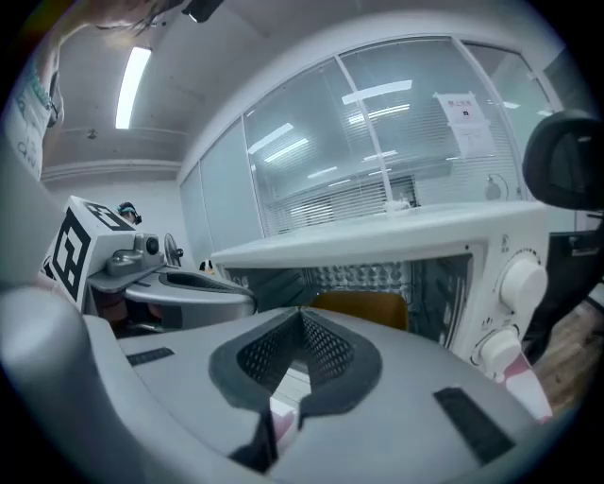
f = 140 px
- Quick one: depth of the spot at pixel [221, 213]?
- 1633 millimetres
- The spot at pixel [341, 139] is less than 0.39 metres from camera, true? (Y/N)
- N
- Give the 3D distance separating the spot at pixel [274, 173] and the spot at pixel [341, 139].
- 616 millimetres
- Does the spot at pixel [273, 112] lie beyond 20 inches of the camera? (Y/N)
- Y
